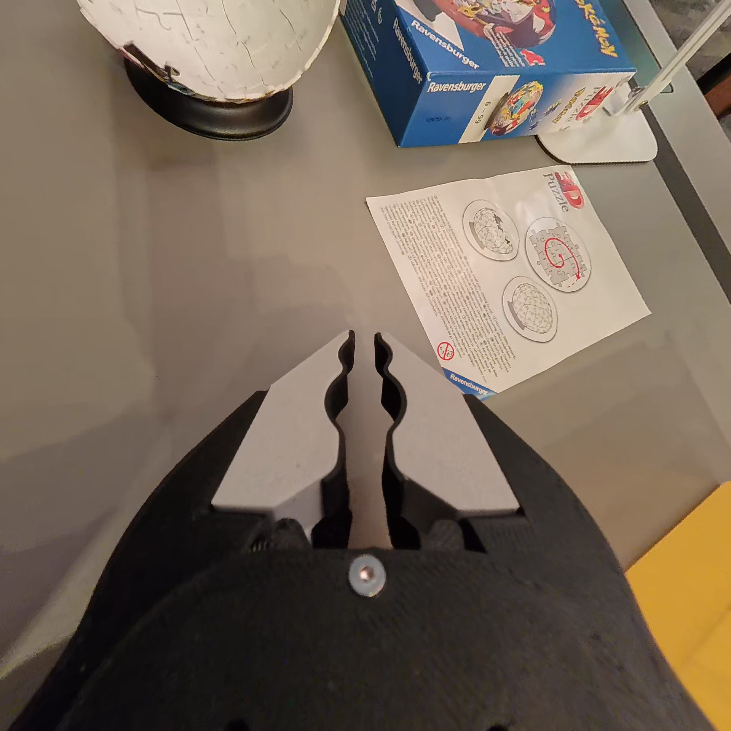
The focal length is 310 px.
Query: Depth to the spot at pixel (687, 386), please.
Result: The spot at pixel (687, 386) sits about 25.2 cm away.
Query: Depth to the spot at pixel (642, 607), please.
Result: The spot at pixel (642, 607) sits about 16.5 cm away.
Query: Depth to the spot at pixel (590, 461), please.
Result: The spot at pixel (590, 461) sits about 20.6 cm away.
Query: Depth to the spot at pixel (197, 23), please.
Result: The spot at pixel (197, 23) sits about 18.0 cm away.
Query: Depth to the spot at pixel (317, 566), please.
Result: The spot at pixel (317, 566) sits about 5.1 cm away.
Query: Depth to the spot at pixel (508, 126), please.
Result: The spot at pixel (508, 126) sits about 23.8 cm away.
